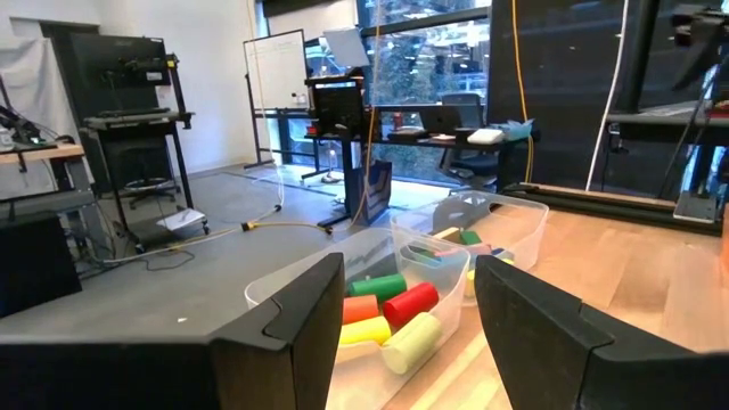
The Euclidean distance from the orange block at (360, 309) to the yellow block at (408, 346) measures 71 mm.
The length of the yellow block at (408, 346) is about 65 mm.
To fit around the yellow block at (408, 346), the fingers should spread 31 mm.
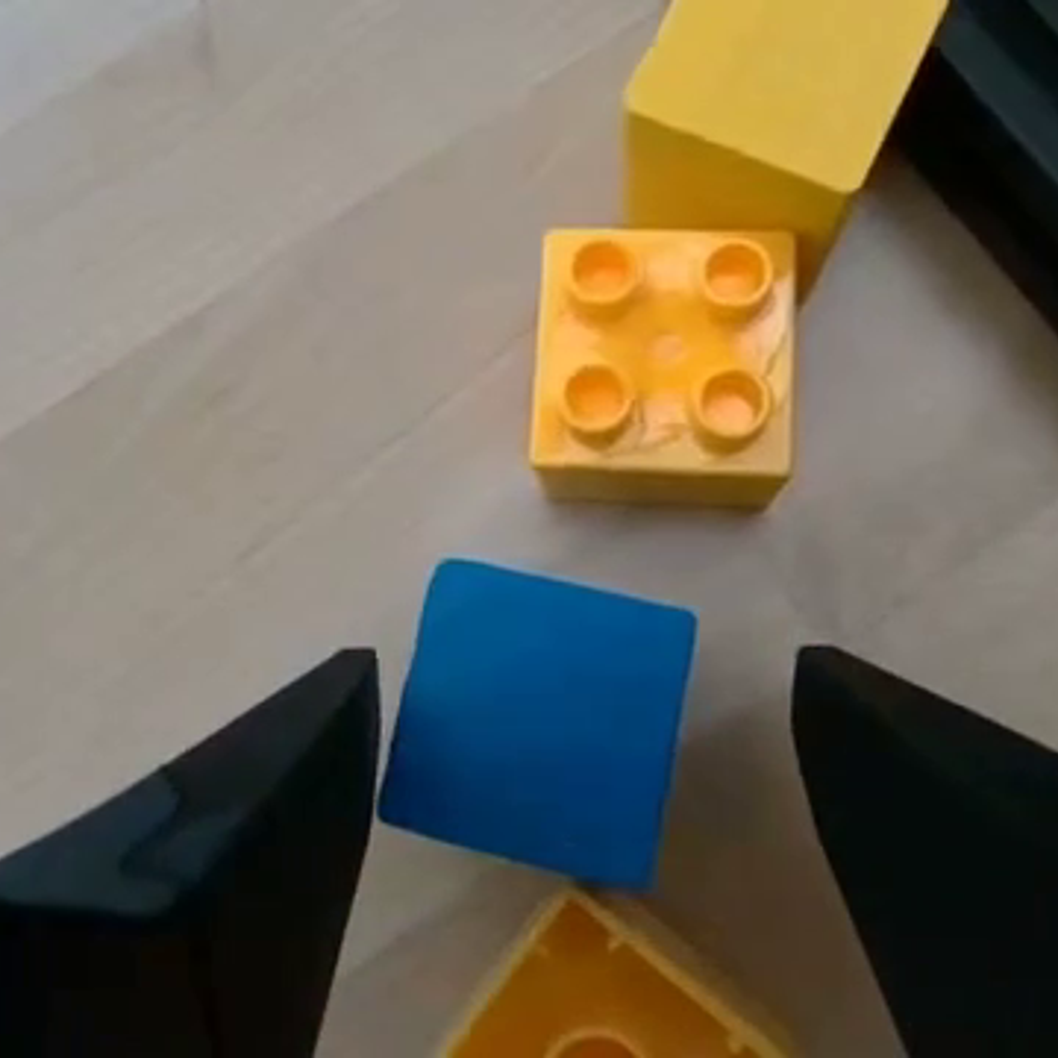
The Euclidean distance from the yellow cube at (592, 994) to the blue block at (553, 659) measures 38 mm.
To fit around the yellow studded block at (665, 318), the fingers should spread 32 mm.
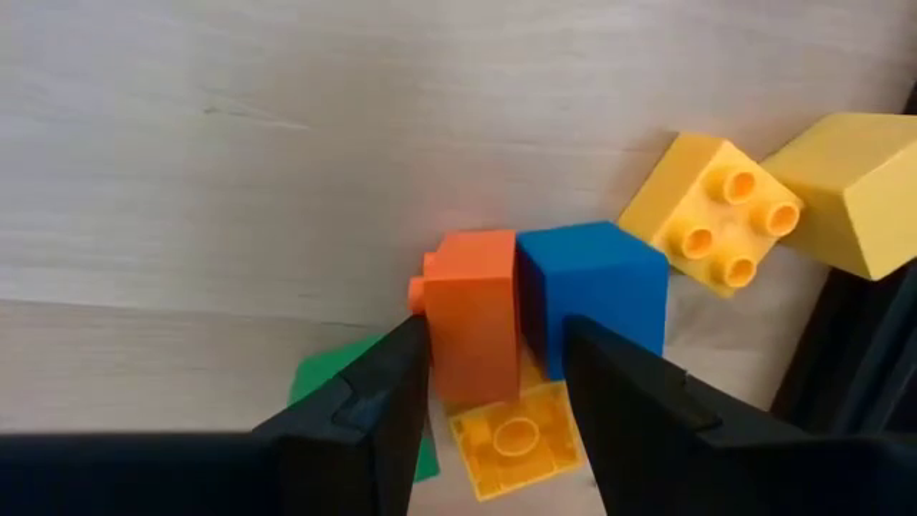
The Euclidean distance from the orange block at (463, 293) to the green block at (320, 366) measures 52 mm.
To fit around the orange block at (463, 293), the fingers should spread 19 mm.
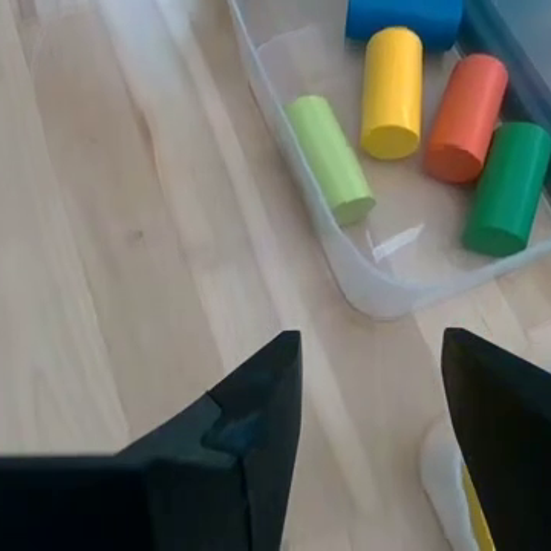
The Euclidean distance from the yellow block at (394, 51) to the orange block at (469, 107) measures 49 mm.
